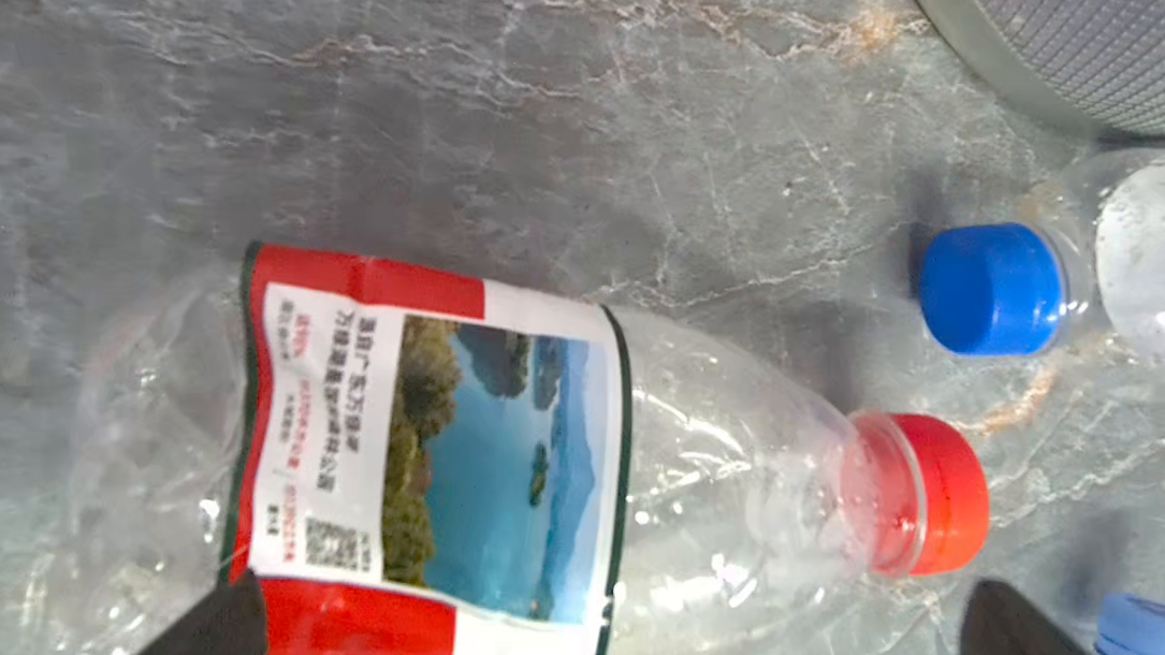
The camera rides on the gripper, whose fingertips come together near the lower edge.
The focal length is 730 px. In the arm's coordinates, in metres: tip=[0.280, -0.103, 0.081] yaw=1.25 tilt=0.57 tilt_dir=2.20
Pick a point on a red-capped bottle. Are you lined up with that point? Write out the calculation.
Red-capped bottle: at (498, 477)
Where the gripper would land: (538, 561)
Error right in the picture ≈ -0.005 m
Error up in the picture ≈ 0.013 m
Picture right, in the arm's axes = (cos(yaw), sin(yaw)) = (cos(1.25), sin(1.25)) = (0.315, 0.949)
Picture up, in the arm's axes = (-sin(yaw), cos(yaw)) = (-0.949, 0.315)
Move = error right × picture right + error up × picture up = -0.005 × (0.315, 0.949) + 0.013 × (-0.949, 0.315) = (-0.014, -0.001) m
Goal = tip + move = (0.280, -0.103) + (-0.014, -0.001) = (0.266, -0.104) m
Length of the move = √((-0.014)² + (-0.001)²) = 0.014 m
Lined up (within 0.02 m)? 0.014 < 0.02, so yes
